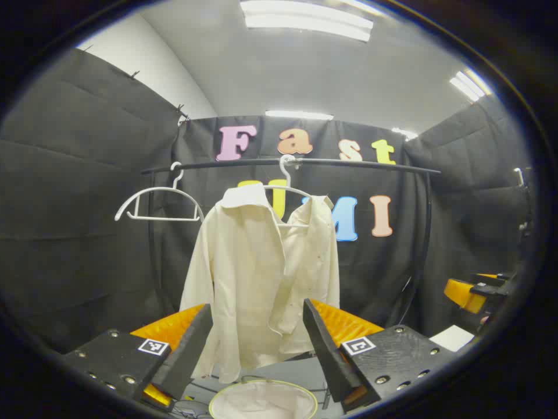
camera range to the cream long-sleeved button shirt at (262, 273): 362 mm
distance to the point at (333, 267) minus distance to the point at (226, 280): 160 mm
the black metal garment rail at (292, 163) z-depth: 456 mm
range to the point at (400, 201): 941 mm
line length the black metal garment rail at (292, 163) to the cream long-sleeved button shirt at (262, 273): 304 mm
d(the point at (175, 266), the point at (333, 267)): 1003 mm
the point at (226, 280) / the point at (308, 205) distance: 307 mm
